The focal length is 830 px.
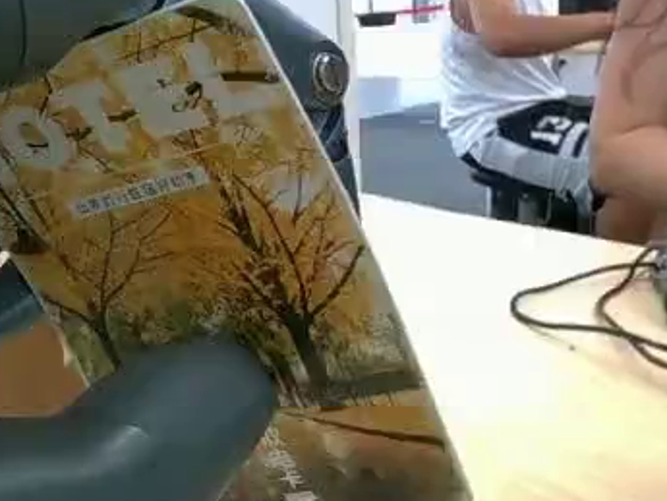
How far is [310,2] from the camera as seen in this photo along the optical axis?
650 mm

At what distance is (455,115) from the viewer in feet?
7.063

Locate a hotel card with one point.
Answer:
(200, 260)

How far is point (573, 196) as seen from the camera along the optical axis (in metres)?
1.983

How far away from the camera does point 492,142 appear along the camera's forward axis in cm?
207.0
